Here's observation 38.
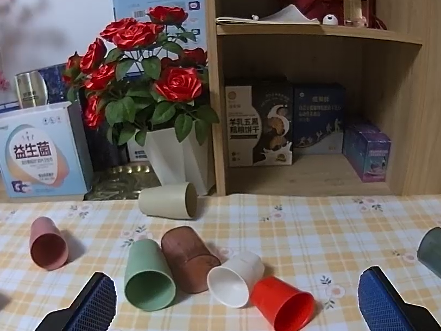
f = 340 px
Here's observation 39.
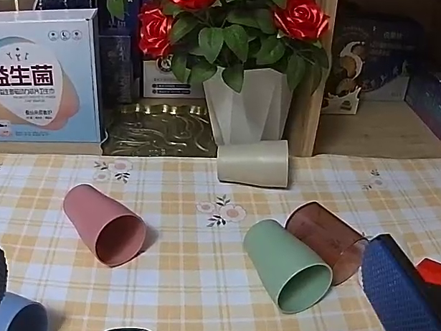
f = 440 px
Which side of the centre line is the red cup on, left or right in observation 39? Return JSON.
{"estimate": "left"}
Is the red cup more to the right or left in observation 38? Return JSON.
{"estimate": "right"}
